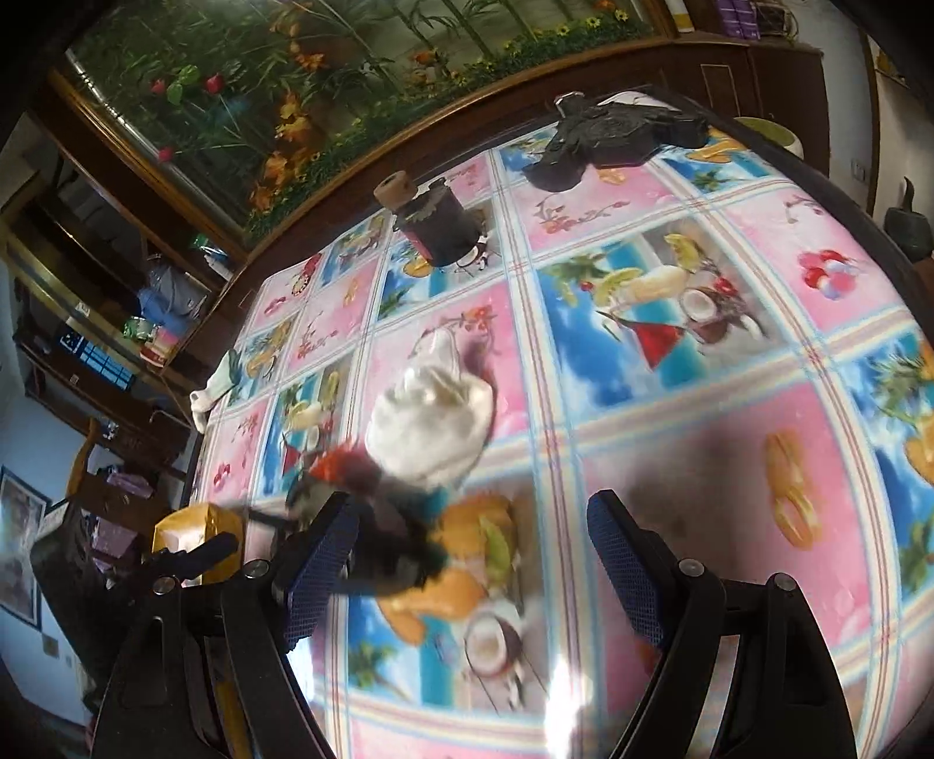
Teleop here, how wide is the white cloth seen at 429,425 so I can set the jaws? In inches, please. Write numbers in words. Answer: Two inches.
